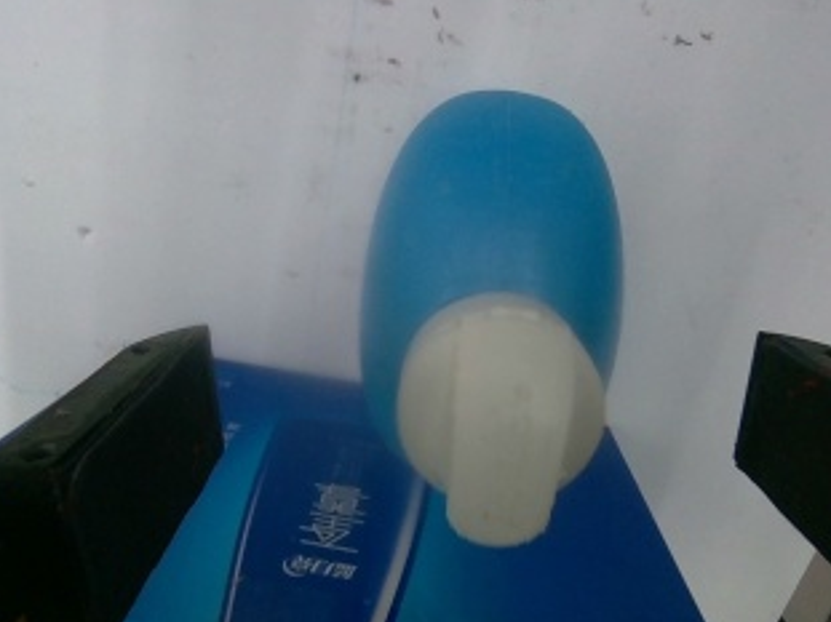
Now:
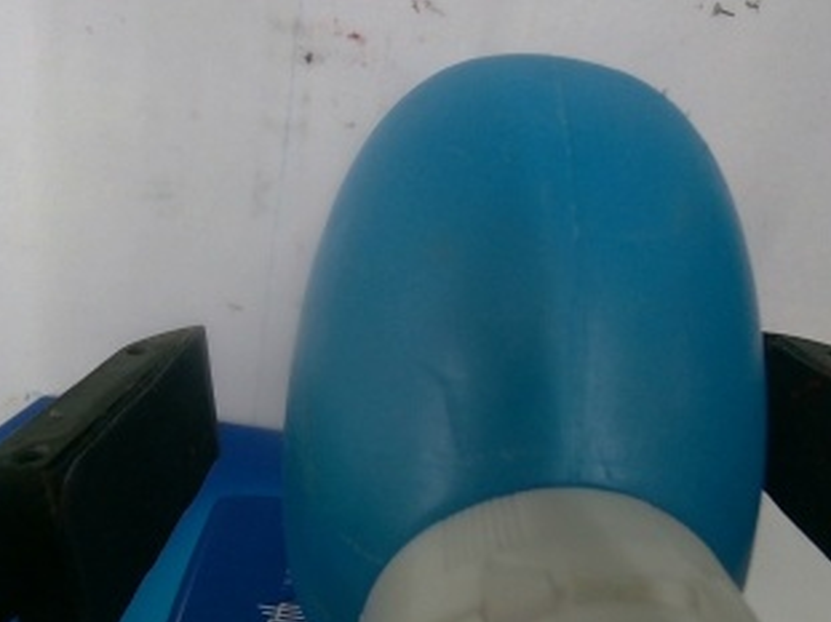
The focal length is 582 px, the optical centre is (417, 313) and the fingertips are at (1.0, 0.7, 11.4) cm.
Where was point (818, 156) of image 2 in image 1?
[765, 156]
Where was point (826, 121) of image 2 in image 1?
[770, 128]
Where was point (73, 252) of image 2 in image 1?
[169, 229]
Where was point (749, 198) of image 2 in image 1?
[709, 190]
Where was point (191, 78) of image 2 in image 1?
[265, 93]
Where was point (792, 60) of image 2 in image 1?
[740, 79]
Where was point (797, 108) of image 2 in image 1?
[746, 117]
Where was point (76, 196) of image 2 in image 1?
[173, 184]
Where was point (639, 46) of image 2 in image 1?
[617, 69]
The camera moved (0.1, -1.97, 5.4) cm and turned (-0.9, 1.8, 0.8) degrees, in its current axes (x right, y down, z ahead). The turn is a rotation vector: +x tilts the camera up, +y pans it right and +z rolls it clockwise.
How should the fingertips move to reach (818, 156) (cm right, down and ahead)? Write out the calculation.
Match in image 1: (765, 156)
Lens distortion: small
With the camera's turn undone = (765, 156) rotated by (0.9, -1.8, -0.8) degrees = (740, 144)
Shift in x = 740 − 818 = -78 px
Pixels from centre = 740 − 417 = 323 px
Depth = (focal length × move right − pixels from centre × move ahead) / shift = (582 × 0.1 − 323 × 5.4) / (-78) = (58.2 − 1744.2) / (-78) = -1686 / (-78) = 21.6 cm
Right of the camera ≈ 15.1 cm
Down from the camera ≈ -5.9 cm
Offset = (right, down, depth) − fingertips = (15.1, -5.9, 21.6) − (1.0, 0.7, 11.4) = (14.1, -6.6, 10.2) cm
Between the fingers? no
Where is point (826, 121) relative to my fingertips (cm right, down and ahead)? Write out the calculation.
Match in image 1: (770, 128)
Lens distortion: small
With the camera's turn undone = (770, 128) rotated by (0.9, -1.8, -0.8) degrees = (745, 117)
Shift in x = 745 − 826 = -81 px
Pixels from centre = 745 − 417 = 328 px
Depth = (focal length × move right − pixels from centre × move ahead) / shift = (582 × 0.1 − 328 × 5.4) / (-81) = (58.2 − 1771.2) / (-81) = -1713 / (-81) = 21.1 cm
Right of the camera ≈ 15.0 cm
Down from the camera ≈ -7.0 cm
Offset = (right, down, depth) − fingertips = (15.0, -7.0, 21.1) − (1.0, 0.7, 11.4) = (14.0, -7.7, 9.7) cm
Between the fingers? no
